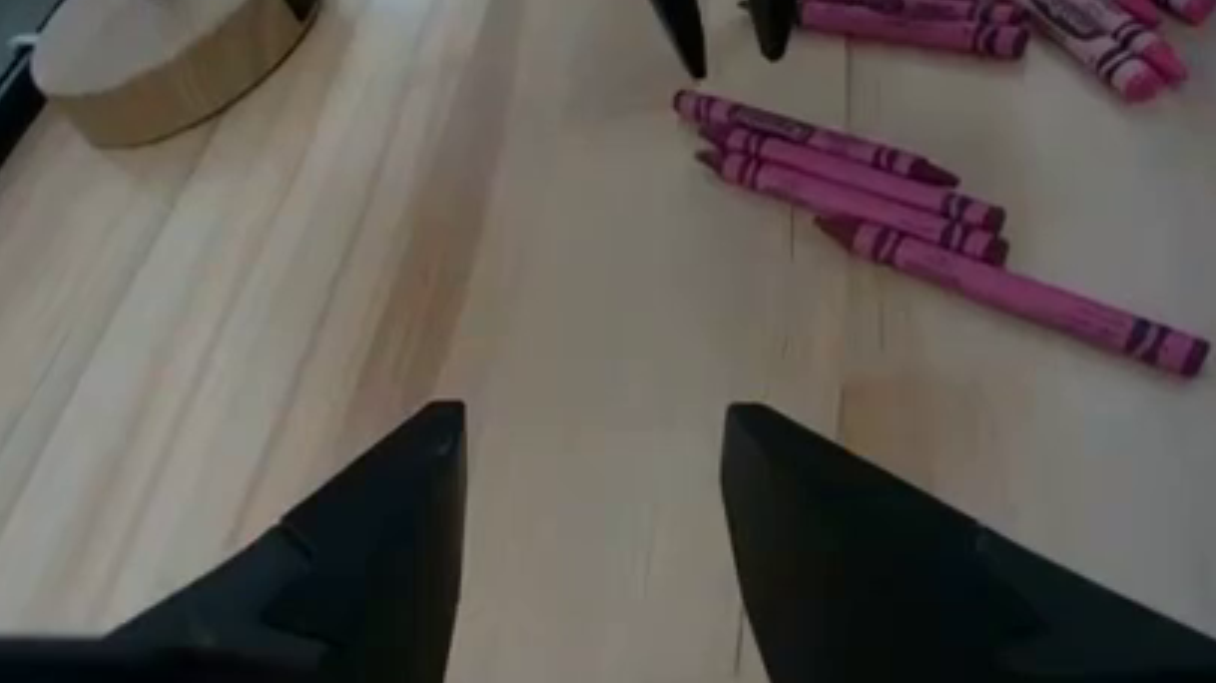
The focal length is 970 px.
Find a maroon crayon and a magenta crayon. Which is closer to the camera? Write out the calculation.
Maroon crayon: at (732, 139), depth ~ 28.7 cm
Magenta crayon: at (1103, 325), depth ~ 21.2 cm
Compare the depths: 21.2 < 28.7
Answer: magenta crayon
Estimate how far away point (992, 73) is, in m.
0.276
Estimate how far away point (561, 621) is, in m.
0.221
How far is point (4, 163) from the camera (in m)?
0.463
